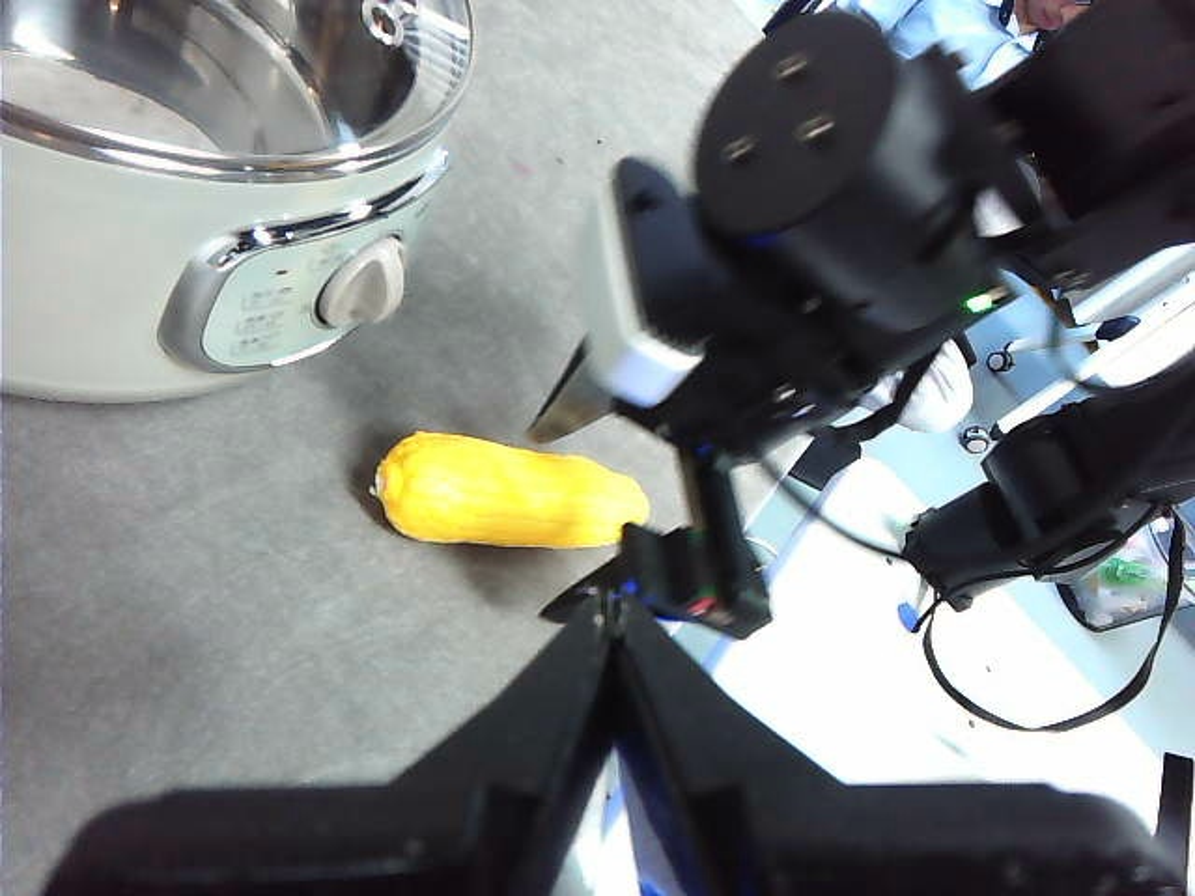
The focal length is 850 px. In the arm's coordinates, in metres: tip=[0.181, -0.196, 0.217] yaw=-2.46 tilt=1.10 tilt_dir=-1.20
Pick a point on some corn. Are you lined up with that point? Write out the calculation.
Corn: at (506, 493)
Spot straight below the gripper: (284, 868)
Offset right in the picture ≈ 0.050 m
Offset up in the picture ≈ 0.141 m
Picture right, in the arm's axes = (cos(yaw), sin(yaw)) = (cos(-2.46), sin(-2.46)) = (-0.777, -0.630)
Picture up, in the arm's axes = (-sin(yaw), cos(yaw)) = (0.630, -0.777)
Move = offset right × picture right + offset up × picture up = 0.050 × (-0.777, -0.630) + 0.141 × (0.630, -0.777) = (0.050, -0.141) m
New position = tip + move = (0.181, -0.196) + (0.050, -0.141) = (0.231, -0.337) m
Length of the move = √(0.050² + (-0.141)²) = 0.150 m
Lined up (within 0.02 m)? 0.150 ≥ 0.02, so no
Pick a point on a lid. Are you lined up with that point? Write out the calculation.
Lid: at (226, 77)
Spot straight below the gripper: (284, 868)
Offset right in the picture ≈ -0.106 m
Offset up in the picture ≈ 0.303 m
Picture right, in the arm's axes = (cos(yaw), sin(yaw)) = (cos(-2.46), sin(-2.46)) = (-0.777, -0.630)
Picture up, in the arm's axes = (-sin(yaw), cos(yaw)) = (0.630, -0.777)
Move = offset right × picture right + offset up × picture up = -0.106 × (-0.777, -0.630) + 0.303 × (0.630, -0.777) = (0.273, -0.169) m
New position = tip + move = (0.181, -0.196) + (0.273, -0.169) = (0.454, -0.365) m
Length of the move = √(0.273² + (-0.169)²) = 0.321 m
Lined up (within 0.02 m)? 0.321 ≥ 0.02, so no
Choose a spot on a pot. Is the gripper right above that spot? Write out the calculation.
Pot: at (226, 280)
Spot straight below the gripper: (284, 868)
Offset right in the picture ≈ -0.073 m
Offset up in the picture ≈ 0.135 m
Picture right, in the arm's axes = (cos(yaw), sin(yaw)) = (cos(-2.46), sin(-2.46)) = (-0.777, -0.630)
Picture up, in the arm's axes = (-sin(yaw), cos(yaw)) = (0.630, -0.777)
Move = offset right × picture right + offset up × picture up = -0.073 × (-0.777, -0.630) + 0.135 × (0.630, -0.777) = (0.142, -0.059) m
New position = tip + move = (0.181, -0.196) + (0.142, -0.059) = (0.323, -0.255) m
Length of the move = √(0.142² + (-0.059)²) = 0.154 m
Lined up (within 0.02 m)? 0.154 ≥ 0.02, so no
